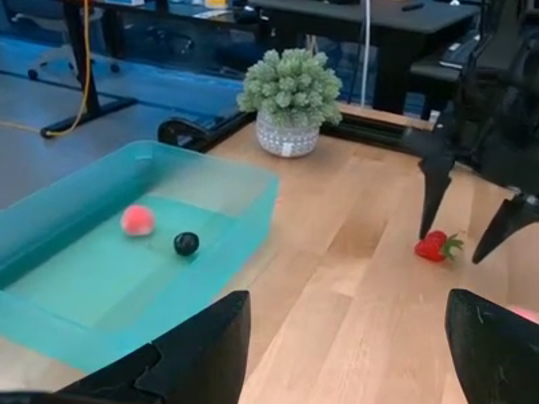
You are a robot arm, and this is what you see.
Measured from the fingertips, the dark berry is 0.34 m away.
